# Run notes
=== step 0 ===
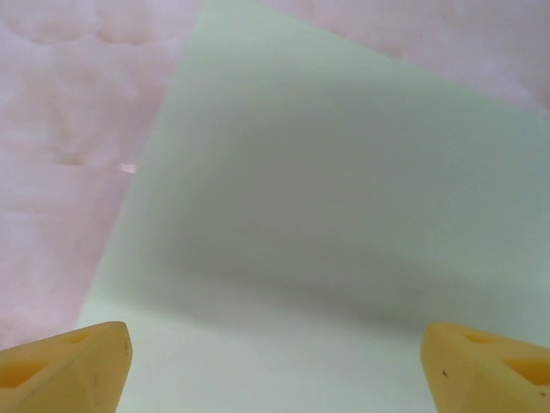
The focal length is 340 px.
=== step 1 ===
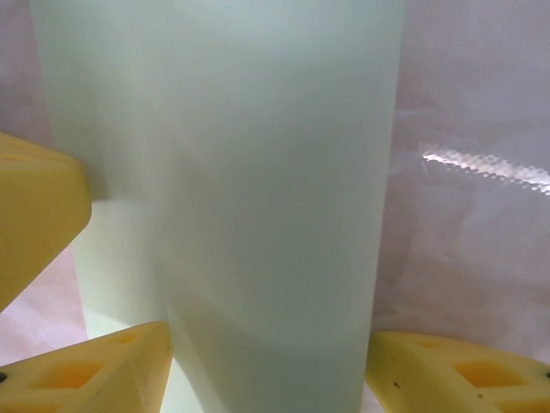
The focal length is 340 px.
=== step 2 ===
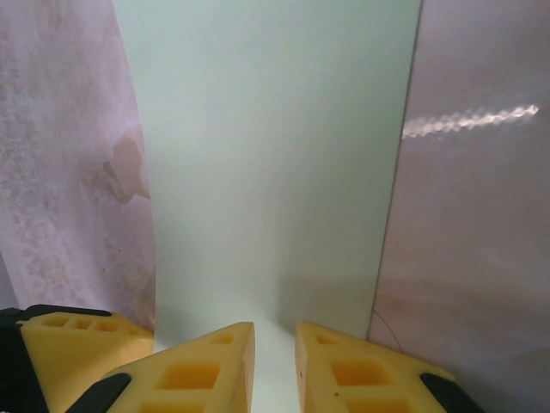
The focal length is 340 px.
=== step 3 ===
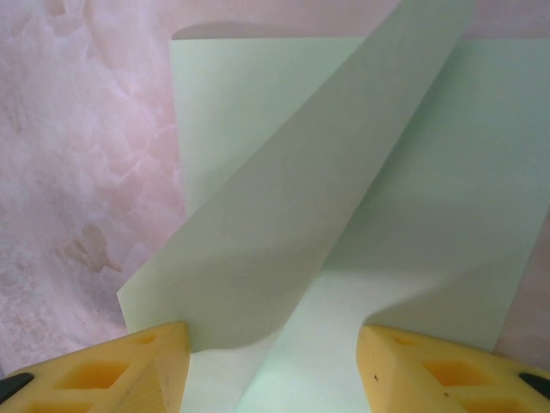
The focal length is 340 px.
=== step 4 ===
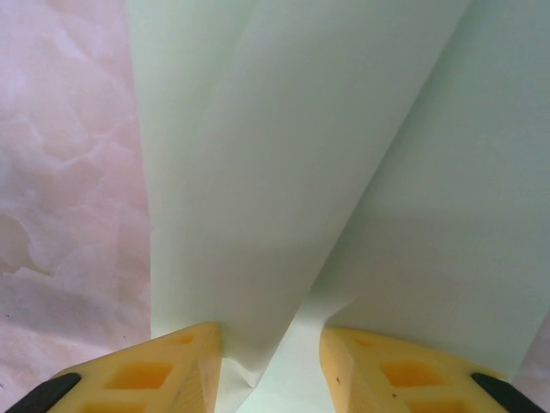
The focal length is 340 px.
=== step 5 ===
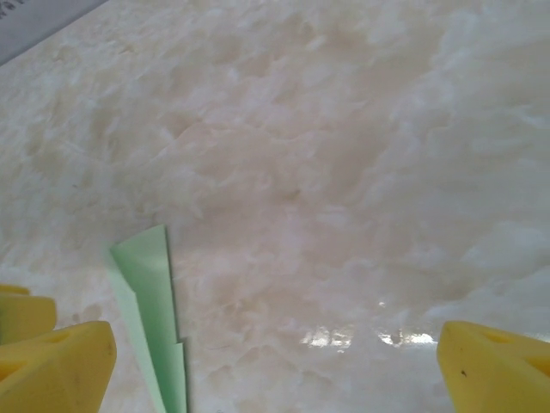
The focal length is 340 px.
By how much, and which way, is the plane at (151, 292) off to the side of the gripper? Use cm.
10.0 cm left
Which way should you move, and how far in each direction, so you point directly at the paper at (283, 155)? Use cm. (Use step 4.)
0.1 cm right / 5.2 cm up
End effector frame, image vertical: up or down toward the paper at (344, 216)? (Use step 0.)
Up
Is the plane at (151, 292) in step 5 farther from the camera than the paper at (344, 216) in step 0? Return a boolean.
True
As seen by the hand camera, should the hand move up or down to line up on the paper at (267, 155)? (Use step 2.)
Up
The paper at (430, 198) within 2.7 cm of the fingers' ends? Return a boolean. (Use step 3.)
False
